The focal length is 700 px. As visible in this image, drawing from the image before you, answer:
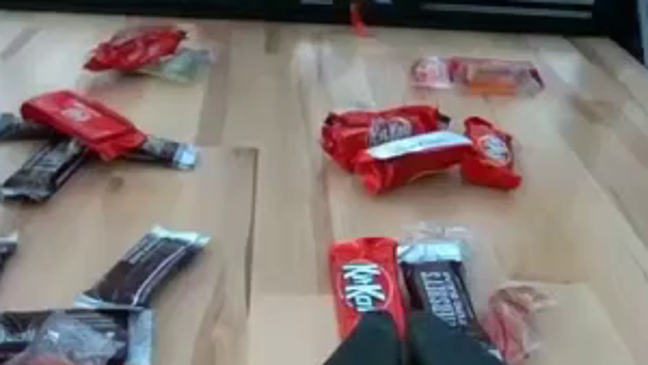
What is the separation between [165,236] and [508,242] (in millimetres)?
186

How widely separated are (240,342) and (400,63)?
0.381 m

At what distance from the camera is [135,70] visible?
1.857 ft

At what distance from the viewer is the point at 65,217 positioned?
1.259 feet

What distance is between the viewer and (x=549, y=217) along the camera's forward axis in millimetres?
413

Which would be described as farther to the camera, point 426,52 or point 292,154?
point 426,52

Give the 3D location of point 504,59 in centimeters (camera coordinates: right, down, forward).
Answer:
(16.9, -11.5, 65.9)

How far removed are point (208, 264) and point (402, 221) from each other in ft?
0.376

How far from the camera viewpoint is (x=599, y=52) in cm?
69.5

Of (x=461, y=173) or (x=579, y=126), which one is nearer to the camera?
(x=461, y=173)

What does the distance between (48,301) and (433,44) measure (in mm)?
468

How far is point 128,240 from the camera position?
0.368m

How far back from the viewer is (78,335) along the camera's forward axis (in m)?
0.290

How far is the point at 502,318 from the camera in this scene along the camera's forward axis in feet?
1.040

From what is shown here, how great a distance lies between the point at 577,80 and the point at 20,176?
460mm

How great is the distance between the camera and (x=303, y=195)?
1.377 ft

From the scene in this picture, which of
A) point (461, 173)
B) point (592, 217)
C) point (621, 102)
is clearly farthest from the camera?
point (621, 102)

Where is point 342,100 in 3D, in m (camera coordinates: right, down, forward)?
(0.015, -0.063, 0.546)

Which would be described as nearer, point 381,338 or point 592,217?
point 381,338

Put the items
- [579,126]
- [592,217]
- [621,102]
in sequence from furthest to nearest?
[621,102]
[579,126]
[592,217]

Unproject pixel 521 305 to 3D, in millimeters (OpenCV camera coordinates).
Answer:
(95, 59, 332)

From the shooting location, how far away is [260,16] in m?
0.715

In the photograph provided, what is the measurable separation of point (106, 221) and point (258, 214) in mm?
82
